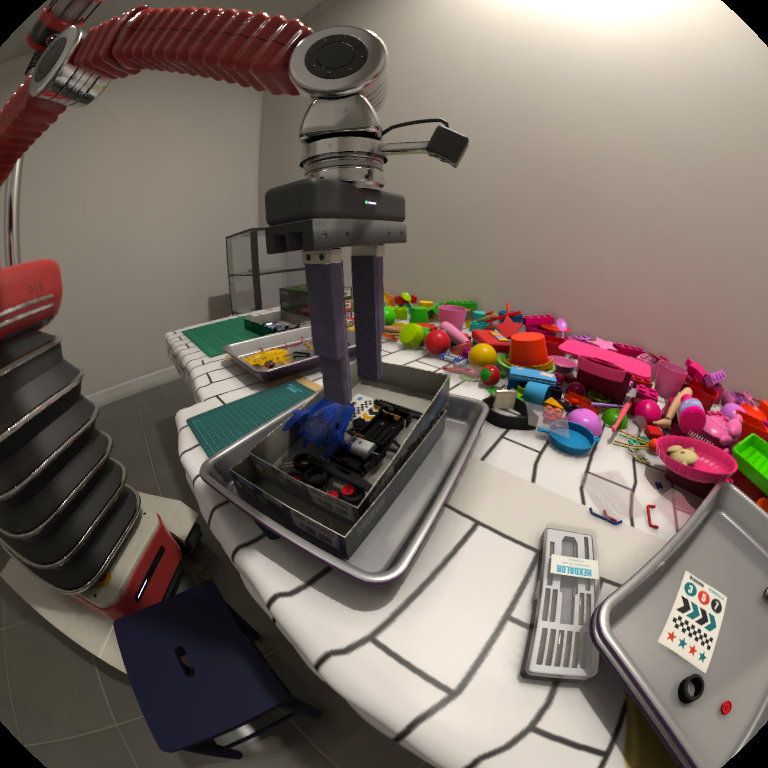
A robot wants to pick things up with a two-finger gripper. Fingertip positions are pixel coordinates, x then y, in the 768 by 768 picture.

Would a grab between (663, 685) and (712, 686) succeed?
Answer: Yes

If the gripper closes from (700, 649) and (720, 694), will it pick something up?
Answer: No

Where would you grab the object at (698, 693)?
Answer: [[683, 666], [692, 713]]

